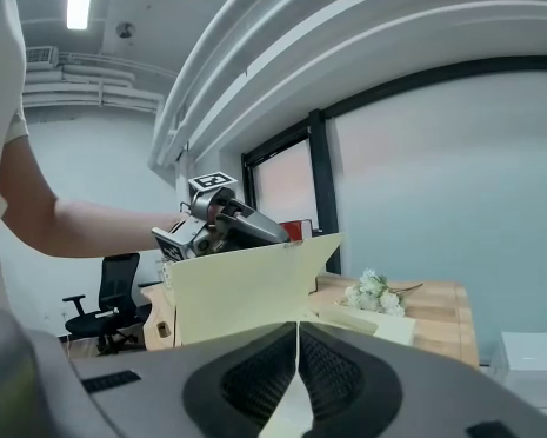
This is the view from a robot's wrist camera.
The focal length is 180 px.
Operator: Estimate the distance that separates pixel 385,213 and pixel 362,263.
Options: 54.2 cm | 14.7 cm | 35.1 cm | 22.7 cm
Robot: 35.1 cm
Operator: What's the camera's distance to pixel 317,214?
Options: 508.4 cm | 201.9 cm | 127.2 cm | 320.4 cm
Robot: 127.2 cm
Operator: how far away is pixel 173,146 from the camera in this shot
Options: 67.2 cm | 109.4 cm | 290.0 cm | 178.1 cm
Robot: 178.1 cm
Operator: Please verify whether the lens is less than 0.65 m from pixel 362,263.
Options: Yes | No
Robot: No
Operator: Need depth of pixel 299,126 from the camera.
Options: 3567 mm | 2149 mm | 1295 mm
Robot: 1295 mm
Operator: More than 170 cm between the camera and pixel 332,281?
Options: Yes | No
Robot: No
